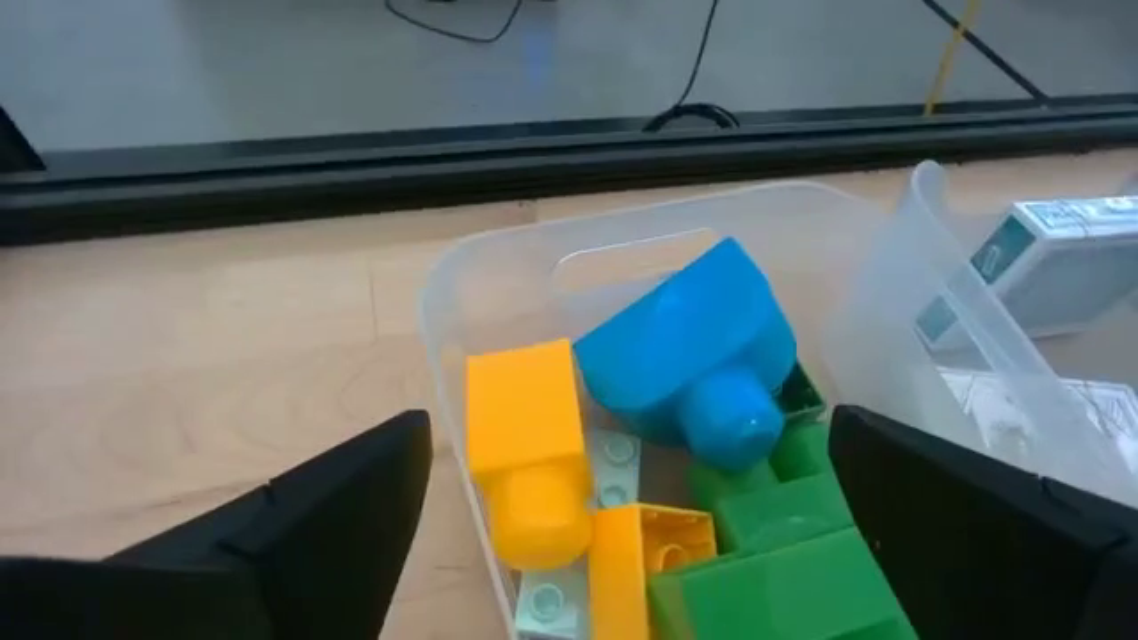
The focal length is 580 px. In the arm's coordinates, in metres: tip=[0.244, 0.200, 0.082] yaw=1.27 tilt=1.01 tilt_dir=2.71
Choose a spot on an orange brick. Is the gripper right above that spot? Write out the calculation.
Orange brick: at (527, 441)
Where the gripper would land: (577, 509)
Gap right in the image ≈ -0.015 m
Gap up in the image ≈ 0.016 m
Image right, in the arm's axes = (cos(yaw), sin(yaw)) = (cos(1.27), sin(1.27)) = (0.296, 0.955)
Image up, in the arm's axes = (-sin(yaw), cos(yaw)) = (-0.955, 0.296)
Move = gap right * image right + gap up * image up = -0.015 * (0.296, 0.955) + 0.016 * (-0.955, 0.296) = (-0.020, -0.010) m
Goal = tip + move = (0.244, 0.200) + (-0.020, -0.010) = (0.224, 0.190) m
Distance to move = sqrt((-0.020)^2 + (-0.010)^2) = 0.022 m
Lined up (within 0.02 m)? 0.022 >= 0.02, so no
